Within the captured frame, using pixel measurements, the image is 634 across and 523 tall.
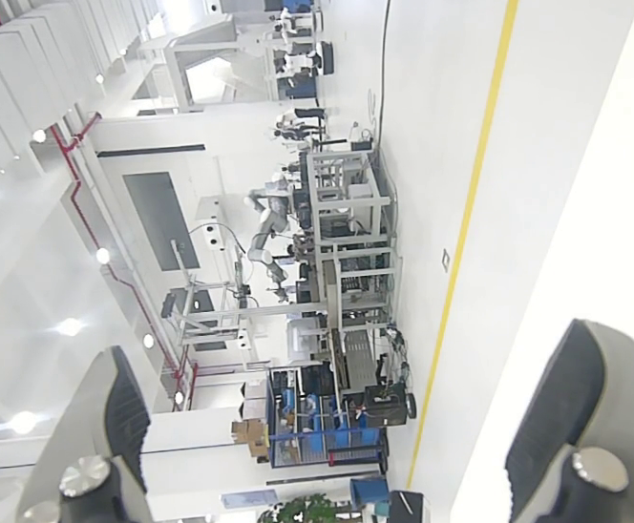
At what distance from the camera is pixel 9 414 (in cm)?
457.7

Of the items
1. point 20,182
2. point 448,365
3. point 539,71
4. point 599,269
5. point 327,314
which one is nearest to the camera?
point 599,269

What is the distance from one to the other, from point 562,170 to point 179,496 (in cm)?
554.2

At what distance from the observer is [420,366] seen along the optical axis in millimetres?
3557

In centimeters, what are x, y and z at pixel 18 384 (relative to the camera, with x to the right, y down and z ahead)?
(-333.5, 141.1, 472.7)

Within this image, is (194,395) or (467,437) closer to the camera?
(467,437)

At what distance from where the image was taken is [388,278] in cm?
453.9

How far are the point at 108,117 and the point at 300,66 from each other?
2.798 meters

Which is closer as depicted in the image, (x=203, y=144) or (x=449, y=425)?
(x=449, y=425)

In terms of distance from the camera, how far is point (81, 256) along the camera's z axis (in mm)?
5819

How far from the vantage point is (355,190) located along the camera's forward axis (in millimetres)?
4245

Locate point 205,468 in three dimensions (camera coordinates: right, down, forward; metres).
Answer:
(-1.453, 2.734, 5.282)

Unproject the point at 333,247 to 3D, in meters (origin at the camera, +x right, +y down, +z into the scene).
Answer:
(0.174, -0.094, 4.262)

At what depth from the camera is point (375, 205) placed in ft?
13.477

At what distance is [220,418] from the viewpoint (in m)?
5.687

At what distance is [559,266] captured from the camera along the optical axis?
1.253 feet

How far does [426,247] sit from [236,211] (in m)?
3.767

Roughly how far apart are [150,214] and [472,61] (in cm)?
546.6

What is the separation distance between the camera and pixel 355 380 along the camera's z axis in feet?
14.631

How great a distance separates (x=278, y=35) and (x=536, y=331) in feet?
22.476

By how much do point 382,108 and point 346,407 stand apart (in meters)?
3.095

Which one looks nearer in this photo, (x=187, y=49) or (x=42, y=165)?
(x=42, y=165)

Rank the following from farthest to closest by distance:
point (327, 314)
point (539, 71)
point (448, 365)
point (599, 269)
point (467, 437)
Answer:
point (327, 314) > point (448, 365) > point (467, 437) > point (539, 71) > point (599, 269)
